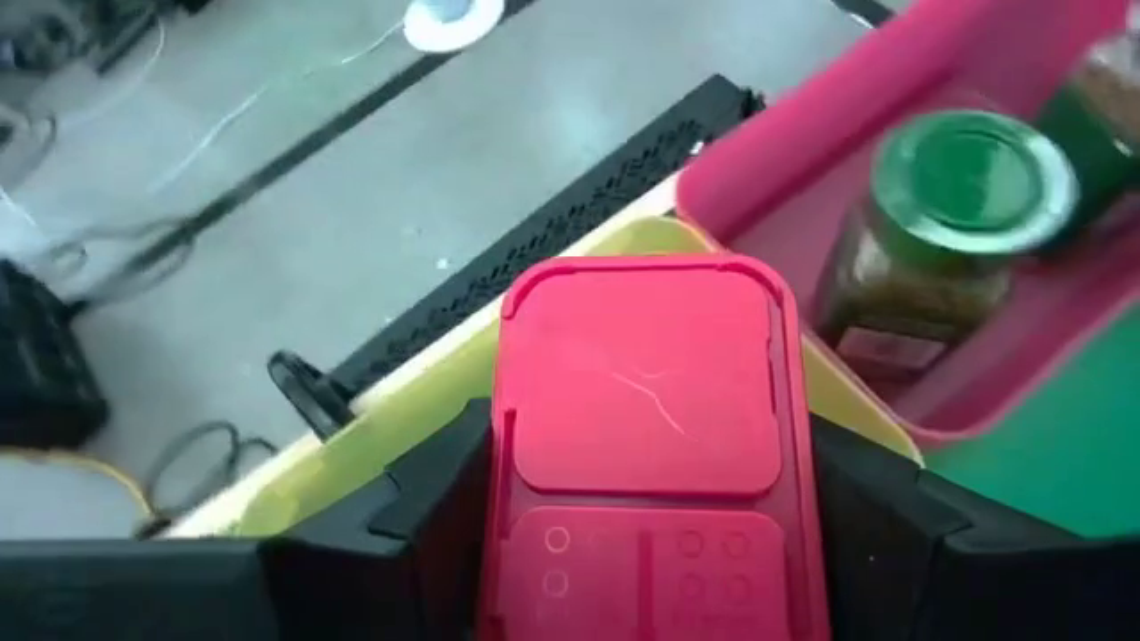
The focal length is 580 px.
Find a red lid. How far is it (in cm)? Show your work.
Position in the image: (654, 527)
Edges: (496, 449), (809, 447)
Size in the image = sqrt((809 - 496)**2 + (449 - 447)**2) = 313 px
True size ~ 4.7 cm
Distance = focal length * true size / size in the image = 580 * 4.7 / 313 = 8.7 cm
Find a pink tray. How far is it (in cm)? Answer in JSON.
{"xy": [980, 54], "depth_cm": 27.0}
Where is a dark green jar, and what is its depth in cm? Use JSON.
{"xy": [971, 196], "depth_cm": 14.2}
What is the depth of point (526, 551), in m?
0.081
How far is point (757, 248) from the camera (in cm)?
26.2
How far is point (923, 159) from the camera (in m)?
0.147
